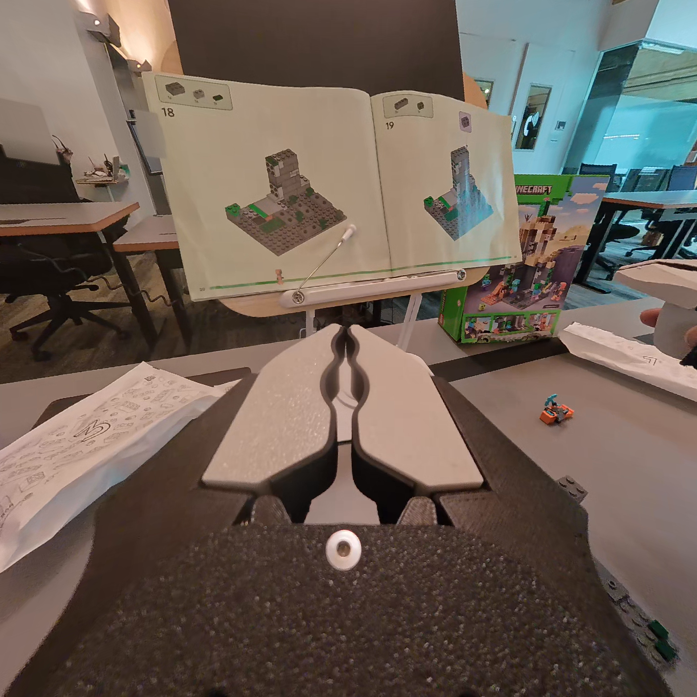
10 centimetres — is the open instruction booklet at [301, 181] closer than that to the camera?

no

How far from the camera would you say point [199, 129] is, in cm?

24.1 centimetres

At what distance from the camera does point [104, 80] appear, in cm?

321.9 centimetres

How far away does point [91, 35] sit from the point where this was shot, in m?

3.113 metres

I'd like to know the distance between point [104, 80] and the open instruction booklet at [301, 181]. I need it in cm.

485.0 centimetres

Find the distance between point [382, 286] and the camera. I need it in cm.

29.7 centimetres

